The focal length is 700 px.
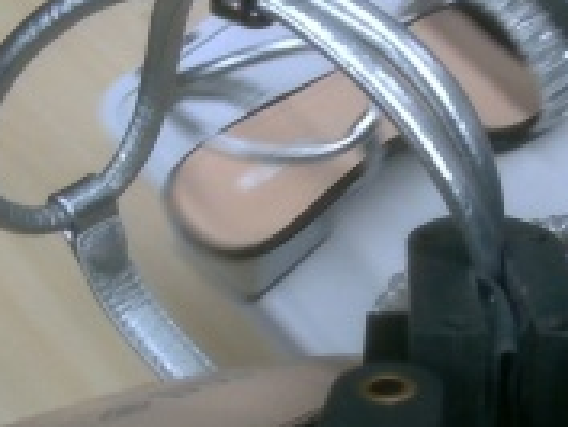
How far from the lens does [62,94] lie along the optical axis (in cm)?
56.2

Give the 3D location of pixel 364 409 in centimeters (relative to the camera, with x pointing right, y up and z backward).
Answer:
(0.8, -1.9, -6.8)

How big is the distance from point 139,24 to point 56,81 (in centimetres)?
7.7

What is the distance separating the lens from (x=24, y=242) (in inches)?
20.73

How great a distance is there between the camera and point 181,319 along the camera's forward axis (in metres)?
0.499

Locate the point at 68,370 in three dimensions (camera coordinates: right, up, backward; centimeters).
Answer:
(-14.0, -10.5, -49.5)

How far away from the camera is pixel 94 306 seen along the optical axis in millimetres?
508

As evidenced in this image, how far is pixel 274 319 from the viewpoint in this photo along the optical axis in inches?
19.24

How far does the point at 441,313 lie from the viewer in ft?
0.269

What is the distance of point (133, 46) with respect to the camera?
0.572 meters

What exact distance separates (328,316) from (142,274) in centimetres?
13.5

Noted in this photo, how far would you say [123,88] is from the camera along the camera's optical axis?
561mm

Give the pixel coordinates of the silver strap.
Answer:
[373,49]
